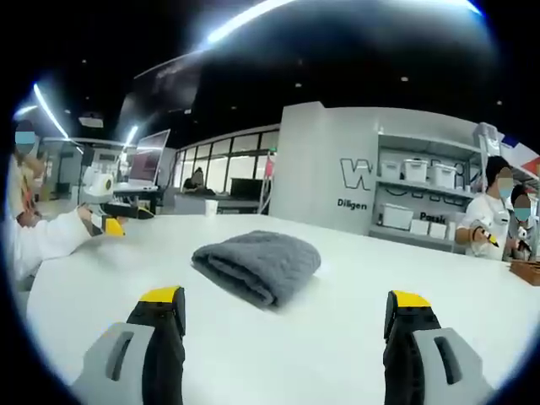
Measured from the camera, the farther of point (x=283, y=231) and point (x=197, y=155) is point (x=197, y=155).
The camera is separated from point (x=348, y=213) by 8 feet.
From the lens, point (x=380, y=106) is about 7 feet away.
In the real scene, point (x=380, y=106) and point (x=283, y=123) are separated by 6 feet, point to point.
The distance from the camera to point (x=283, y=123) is 10 feet.
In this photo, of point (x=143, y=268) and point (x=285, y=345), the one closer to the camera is point (x=285, y=345).
